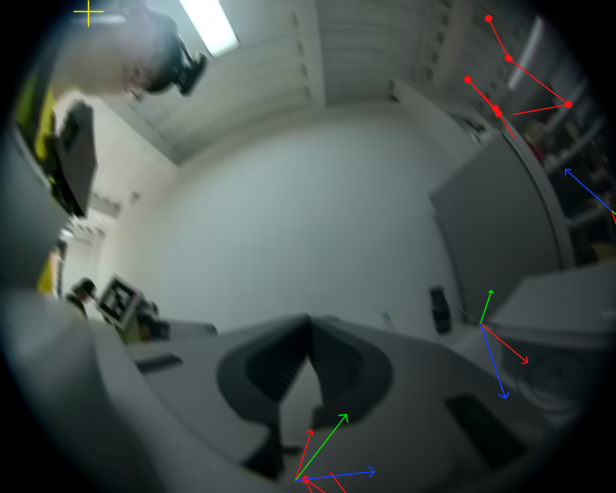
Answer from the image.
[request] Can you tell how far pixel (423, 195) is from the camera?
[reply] 77.9 centimeters
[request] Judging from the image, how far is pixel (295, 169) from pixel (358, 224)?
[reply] 54.7 centimeters
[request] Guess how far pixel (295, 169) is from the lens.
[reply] 90.1 centimeters
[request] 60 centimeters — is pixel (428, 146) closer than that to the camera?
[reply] no
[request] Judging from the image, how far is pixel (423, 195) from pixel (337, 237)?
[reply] 66.4 centimeters
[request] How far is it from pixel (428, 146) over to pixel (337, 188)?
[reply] 99.9 centimeters
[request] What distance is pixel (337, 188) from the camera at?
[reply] 83.6 centimeters
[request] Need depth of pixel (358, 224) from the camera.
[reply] 76.6 centimeters
